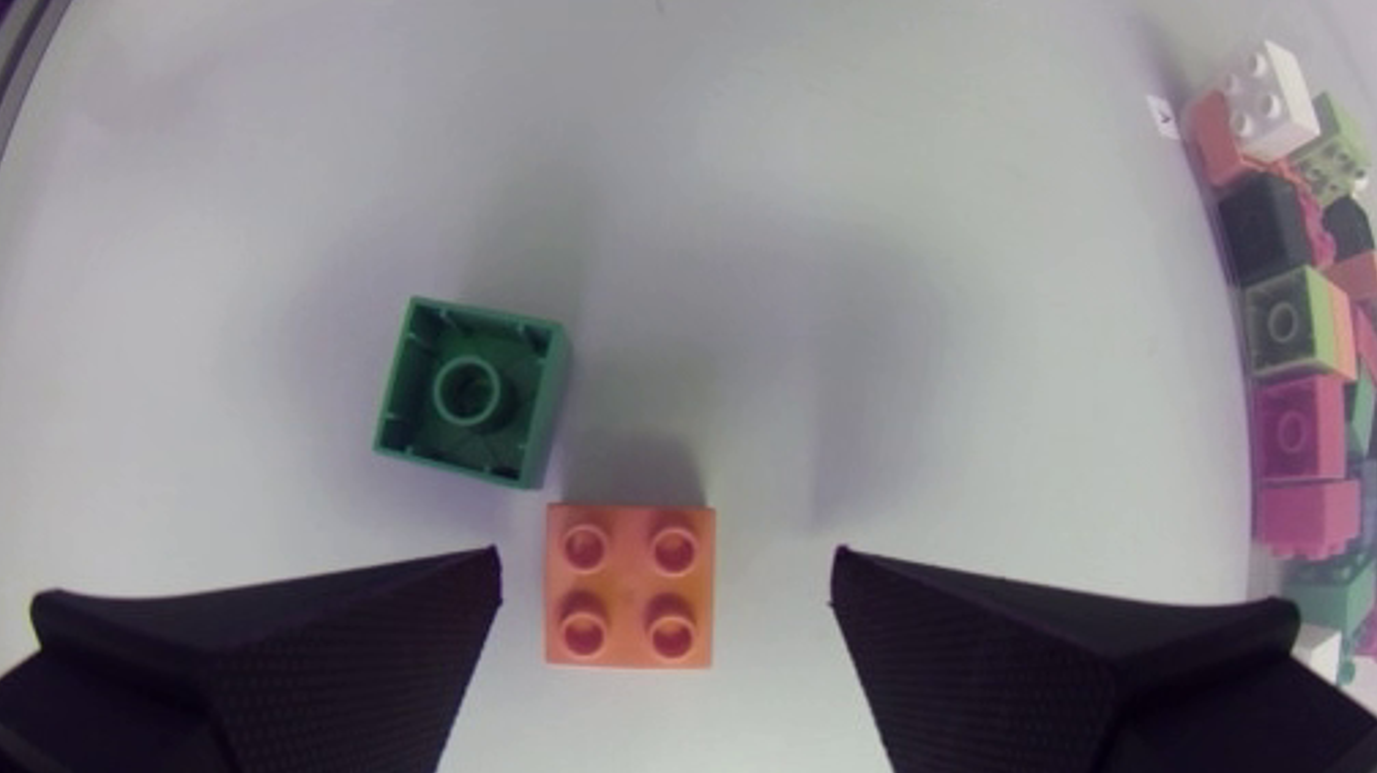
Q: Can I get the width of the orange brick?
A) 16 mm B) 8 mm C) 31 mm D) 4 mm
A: C
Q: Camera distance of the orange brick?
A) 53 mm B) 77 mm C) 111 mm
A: C
